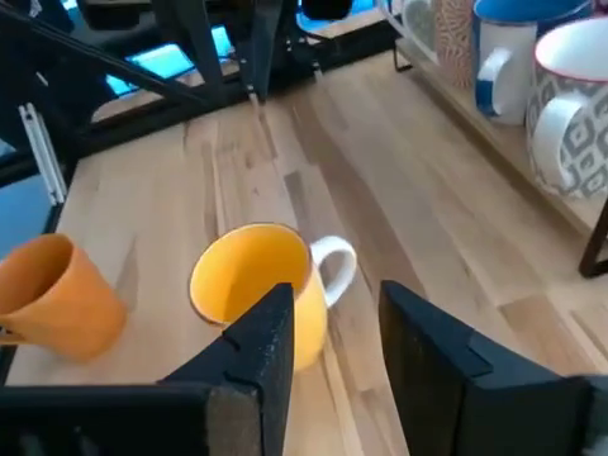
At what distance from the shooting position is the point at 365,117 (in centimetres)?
54.6

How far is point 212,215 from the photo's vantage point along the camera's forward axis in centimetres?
48.5

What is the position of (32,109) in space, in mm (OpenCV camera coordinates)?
(-402, -175, 597)

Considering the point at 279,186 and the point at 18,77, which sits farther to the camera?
the point at 18,77

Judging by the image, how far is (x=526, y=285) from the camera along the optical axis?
328mm

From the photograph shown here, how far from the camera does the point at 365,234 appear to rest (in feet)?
1.334

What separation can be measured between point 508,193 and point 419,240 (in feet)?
0.328

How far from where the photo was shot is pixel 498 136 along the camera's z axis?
38.7 centimetres

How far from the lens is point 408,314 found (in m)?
0.085

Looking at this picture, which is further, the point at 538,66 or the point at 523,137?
the point at 523,137

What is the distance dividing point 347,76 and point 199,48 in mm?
430

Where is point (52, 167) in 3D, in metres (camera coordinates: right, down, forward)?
(-0.374, -0.089, 0.602)

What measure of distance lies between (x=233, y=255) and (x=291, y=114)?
0.344 metres

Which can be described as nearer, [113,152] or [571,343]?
[571,343]

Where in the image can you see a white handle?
(337, 265)

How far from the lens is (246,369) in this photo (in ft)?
0.204

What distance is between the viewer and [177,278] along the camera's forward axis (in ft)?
1.413

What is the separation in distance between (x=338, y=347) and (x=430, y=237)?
0.136 m
